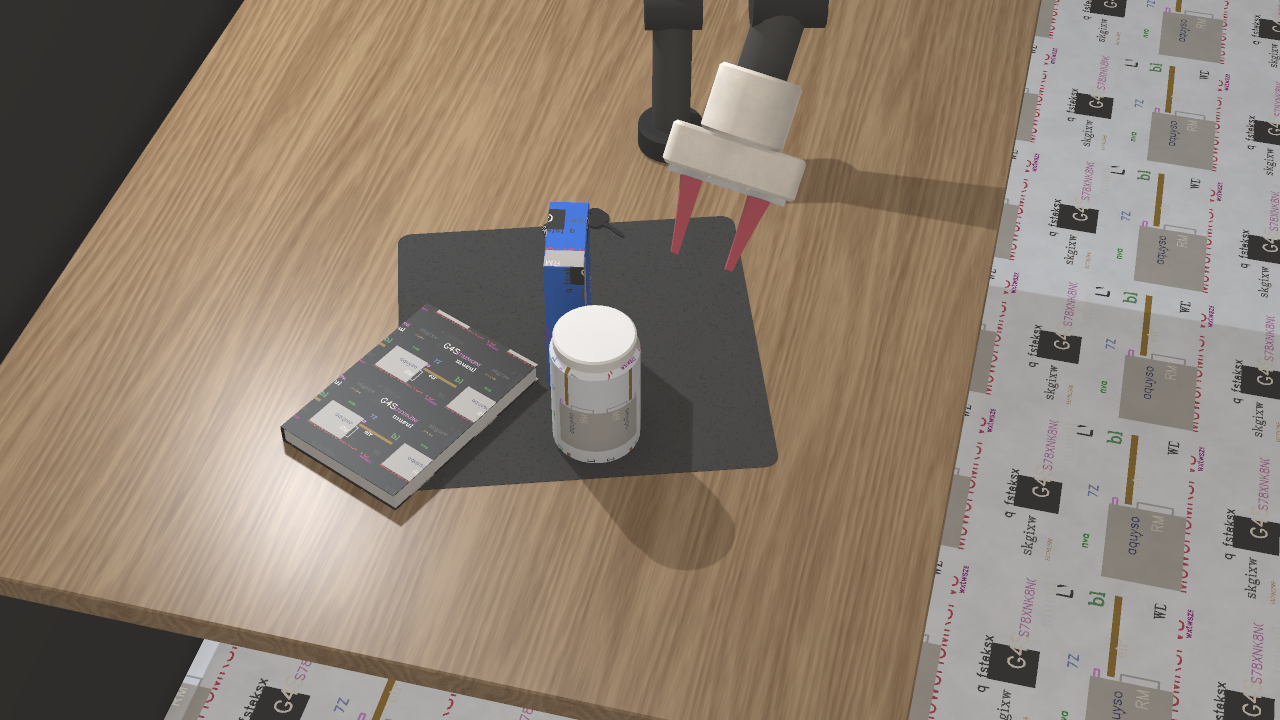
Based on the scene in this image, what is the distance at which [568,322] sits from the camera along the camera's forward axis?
6.096ft

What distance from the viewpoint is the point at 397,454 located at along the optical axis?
1902 millimetres

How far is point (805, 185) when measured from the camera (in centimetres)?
221.7

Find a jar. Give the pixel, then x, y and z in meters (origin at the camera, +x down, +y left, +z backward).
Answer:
(595, 384), at (0.023, 0.042, -1.835)

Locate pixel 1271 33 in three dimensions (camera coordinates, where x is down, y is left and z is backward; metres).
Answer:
(-0.631, -1.220, -3.775)

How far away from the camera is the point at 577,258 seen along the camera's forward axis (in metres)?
1.883

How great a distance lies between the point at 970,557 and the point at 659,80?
103.1 centimetres

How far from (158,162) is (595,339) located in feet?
2.232

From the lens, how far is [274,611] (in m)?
1.797

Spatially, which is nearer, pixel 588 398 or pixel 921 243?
pixel 588 398

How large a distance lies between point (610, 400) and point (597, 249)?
32.7cm

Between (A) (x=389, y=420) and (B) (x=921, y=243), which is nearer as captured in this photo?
(A) (x=389, y=420)

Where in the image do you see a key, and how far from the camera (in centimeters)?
(601, 220), 216.9 centimeters

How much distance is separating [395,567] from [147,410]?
0.334 meters

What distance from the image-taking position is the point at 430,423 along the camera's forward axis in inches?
76.00

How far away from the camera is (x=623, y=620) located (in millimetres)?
1791

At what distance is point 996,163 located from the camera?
2.245 metres

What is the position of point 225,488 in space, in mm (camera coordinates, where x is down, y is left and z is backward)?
(125, 403, -1900)

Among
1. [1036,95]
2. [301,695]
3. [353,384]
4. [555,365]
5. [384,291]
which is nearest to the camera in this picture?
[555,365]
